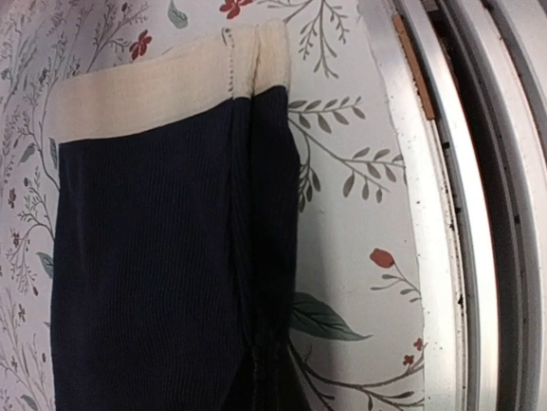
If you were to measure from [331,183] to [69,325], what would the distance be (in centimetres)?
16.6

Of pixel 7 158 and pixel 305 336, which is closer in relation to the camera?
pixel 305 336

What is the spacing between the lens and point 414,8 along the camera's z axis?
12.5 cm

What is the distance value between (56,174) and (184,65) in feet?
0.39

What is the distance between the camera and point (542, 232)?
0.281ft

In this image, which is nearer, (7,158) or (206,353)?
(206,353)

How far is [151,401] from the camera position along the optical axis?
12.8cm

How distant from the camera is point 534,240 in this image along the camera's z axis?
3.47 inches

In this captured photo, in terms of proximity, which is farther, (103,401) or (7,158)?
(7,158)

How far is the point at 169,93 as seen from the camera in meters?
0.14

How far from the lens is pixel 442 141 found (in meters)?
0.13

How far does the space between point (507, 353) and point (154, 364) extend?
0.500ft

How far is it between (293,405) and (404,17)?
16.3 cm

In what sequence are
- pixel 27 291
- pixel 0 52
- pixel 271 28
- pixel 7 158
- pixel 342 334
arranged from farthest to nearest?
pixel 0 52
pixel 7 158
pixel 27 291
pixel 271 28
pixel 342 334

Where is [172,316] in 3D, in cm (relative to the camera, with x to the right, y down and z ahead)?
(-4.2, 4.7, 12.6)

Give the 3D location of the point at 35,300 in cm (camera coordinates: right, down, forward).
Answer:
(-16.8, 6.9, 18.0)

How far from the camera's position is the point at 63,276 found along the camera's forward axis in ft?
0.53

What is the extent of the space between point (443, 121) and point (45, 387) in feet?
0.99

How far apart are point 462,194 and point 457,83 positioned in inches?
1.93

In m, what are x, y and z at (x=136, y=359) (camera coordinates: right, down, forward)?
(-0.064, 0.073, 0.132)

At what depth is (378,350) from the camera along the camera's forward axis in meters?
0.10

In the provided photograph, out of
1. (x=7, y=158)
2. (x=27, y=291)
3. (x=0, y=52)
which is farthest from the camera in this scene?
(x=0, y=52)

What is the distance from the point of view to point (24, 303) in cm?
18.7
